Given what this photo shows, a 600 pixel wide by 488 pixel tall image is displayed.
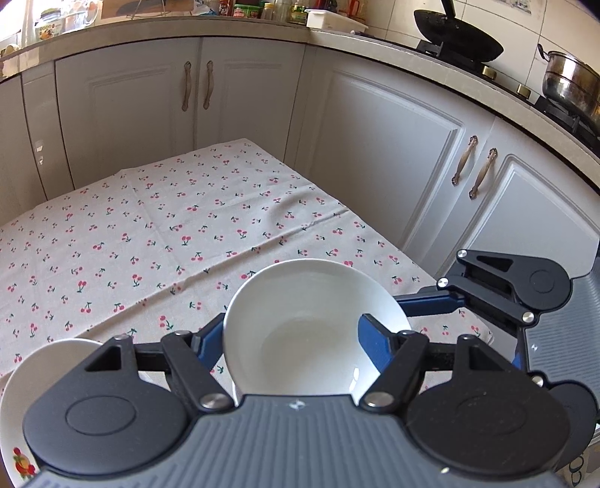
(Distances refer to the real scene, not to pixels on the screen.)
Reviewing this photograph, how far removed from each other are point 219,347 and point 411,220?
2.442ft

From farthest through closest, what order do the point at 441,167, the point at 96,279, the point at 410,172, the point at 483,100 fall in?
the point at 410,172 > the point at 441,167 > the point at 483,100 > the point at 96,279

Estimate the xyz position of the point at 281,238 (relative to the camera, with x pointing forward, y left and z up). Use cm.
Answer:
(36.0, 2.1, 1.8)

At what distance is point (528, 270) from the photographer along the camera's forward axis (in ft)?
0.41

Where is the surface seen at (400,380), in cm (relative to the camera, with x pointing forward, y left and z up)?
(6.4, -2.7, -3.3)

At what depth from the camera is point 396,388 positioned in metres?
0.06

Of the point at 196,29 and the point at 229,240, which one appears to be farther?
the point at 196,29

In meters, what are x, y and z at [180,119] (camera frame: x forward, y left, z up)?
(0.656, 0.319, 0.363)

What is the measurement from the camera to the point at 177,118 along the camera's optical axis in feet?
2.12

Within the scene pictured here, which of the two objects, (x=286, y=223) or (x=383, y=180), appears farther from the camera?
(x=383, y=180)

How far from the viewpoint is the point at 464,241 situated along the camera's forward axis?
0.64 metres

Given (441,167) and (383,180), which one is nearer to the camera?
(441,167)

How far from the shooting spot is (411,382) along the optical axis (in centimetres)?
6.4

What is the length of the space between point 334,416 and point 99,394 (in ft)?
0.19

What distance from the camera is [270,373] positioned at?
14.4cm

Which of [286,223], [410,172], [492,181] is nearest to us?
[286,223]

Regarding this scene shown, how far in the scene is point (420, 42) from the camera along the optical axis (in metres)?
0.68

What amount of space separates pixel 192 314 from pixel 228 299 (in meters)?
0.04

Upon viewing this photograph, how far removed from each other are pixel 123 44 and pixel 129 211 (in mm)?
434

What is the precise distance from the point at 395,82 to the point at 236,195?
532 millimetres

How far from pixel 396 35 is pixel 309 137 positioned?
677 mm

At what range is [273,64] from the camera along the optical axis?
71.6cm

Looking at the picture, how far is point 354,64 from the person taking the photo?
0.66 meters
